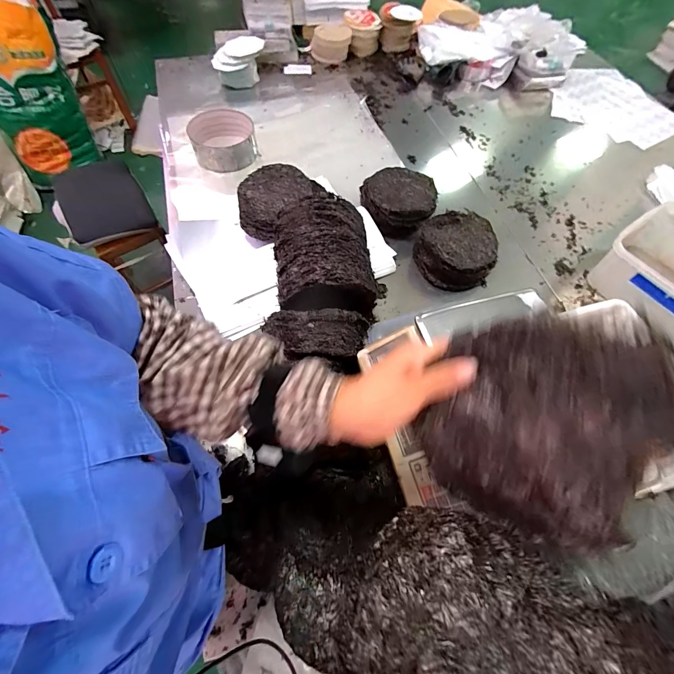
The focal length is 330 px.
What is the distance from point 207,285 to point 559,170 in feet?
3.977

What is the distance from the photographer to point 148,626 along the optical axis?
200 mm

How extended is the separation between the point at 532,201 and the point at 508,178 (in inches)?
4.59

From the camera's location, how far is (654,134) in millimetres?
1212

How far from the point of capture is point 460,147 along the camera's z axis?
46.02 inches

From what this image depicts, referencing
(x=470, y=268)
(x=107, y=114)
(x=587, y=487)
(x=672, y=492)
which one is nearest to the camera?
(x=587, y=487)

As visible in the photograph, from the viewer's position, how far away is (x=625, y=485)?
0.800 ft

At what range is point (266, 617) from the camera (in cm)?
50.4

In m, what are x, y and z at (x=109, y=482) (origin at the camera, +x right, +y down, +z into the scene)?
(-0.131, 0.083, 0.191)

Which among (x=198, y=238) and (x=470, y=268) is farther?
(x=198, y=238)

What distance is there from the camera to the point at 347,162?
3.512 feet

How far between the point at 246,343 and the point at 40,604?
8.25 inches

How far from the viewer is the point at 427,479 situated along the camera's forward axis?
0.488 meters

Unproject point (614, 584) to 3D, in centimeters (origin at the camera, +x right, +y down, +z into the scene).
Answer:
(39.1, 34.8, 46.7)

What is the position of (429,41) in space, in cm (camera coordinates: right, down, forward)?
(35.6, -114.1, 128.2)

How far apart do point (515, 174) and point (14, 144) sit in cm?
228.7

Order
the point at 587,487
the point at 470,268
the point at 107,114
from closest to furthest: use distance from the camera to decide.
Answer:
the point at 587,487 → the point at 470,268 → the point at 107,114

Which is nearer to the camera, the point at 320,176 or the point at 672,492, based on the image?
the point at 672,492

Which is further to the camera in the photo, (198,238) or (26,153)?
(26,153)

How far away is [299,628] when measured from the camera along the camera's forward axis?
1.513 ft

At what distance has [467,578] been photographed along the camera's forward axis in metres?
0.271

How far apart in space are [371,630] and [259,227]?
0.801 metres

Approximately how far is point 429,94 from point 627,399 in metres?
1.488
